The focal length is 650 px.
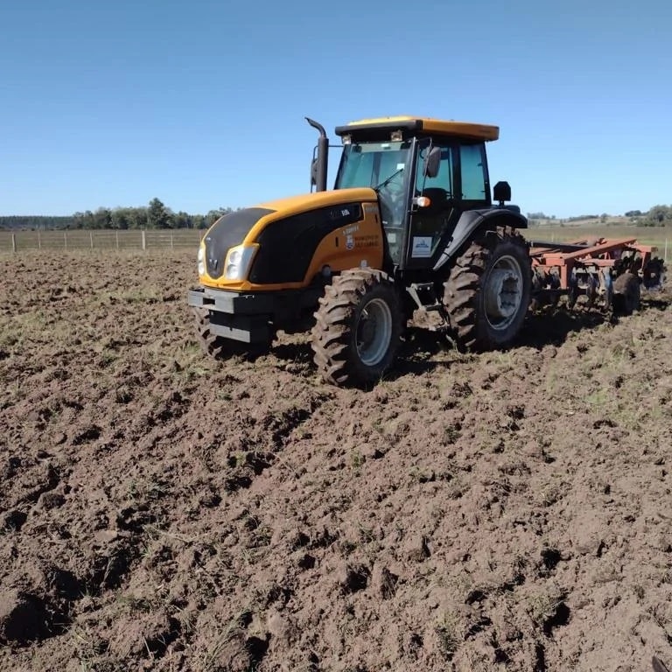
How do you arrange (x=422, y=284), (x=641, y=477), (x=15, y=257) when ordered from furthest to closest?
(x=15, y=257) → (x=422, y=284) → (x=641, y=477)

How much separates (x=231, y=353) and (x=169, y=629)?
3977 mm

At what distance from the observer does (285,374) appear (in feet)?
20.5

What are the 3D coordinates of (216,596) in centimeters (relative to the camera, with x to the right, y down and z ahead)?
(-59, 129, 321)

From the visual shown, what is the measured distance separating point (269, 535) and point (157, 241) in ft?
110

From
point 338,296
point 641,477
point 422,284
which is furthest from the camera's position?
point 422,284

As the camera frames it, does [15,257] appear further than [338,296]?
Yes

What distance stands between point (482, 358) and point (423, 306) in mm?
876

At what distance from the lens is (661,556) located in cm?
334

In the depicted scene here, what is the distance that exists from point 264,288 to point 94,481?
2.32 metres

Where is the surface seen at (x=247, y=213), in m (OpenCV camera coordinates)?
(-0.83, -1.14, 6.05)

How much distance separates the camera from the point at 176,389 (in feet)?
19.0

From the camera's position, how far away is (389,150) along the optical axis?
22.4 feet

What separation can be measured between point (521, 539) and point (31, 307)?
8.93 m

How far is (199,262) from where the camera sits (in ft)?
21.2

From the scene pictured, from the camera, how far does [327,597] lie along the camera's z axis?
3.19m

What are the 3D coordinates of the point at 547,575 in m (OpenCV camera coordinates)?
(1.07, 1.21, 3.28)

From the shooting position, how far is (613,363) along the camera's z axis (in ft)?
22.0

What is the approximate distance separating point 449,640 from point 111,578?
1743mm

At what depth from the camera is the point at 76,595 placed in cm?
325

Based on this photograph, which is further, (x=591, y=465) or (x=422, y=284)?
(x=422, y=284)

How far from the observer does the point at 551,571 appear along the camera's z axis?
3311 millimetres

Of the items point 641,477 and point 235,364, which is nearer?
point 641,477
